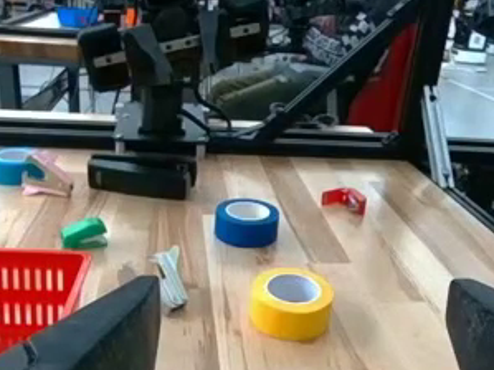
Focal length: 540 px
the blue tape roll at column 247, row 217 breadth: 6.2 centimetres.
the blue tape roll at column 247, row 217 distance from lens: 52.3 centimetres.
